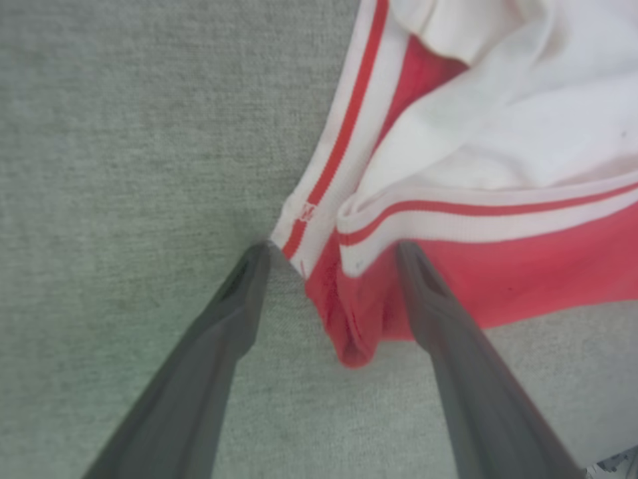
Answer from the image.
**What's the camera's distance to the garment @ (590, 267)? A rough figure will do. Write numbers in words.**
one hundred twenty-one millimetres

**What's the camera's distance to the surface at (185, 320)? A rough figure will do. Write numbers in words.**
one hundred one millimetres

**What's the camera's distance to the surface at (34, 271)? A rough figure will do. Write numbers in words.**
ninety-two millimetres

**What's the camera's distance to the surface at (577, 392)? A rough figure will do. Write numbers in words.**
one hundred forty-three millimetres

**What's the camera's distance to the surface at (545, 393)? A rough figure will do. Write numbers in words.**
one hundred thirty-eight millimetres

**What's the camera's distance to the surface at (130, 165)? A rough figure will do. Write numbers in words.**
ninety millimetres

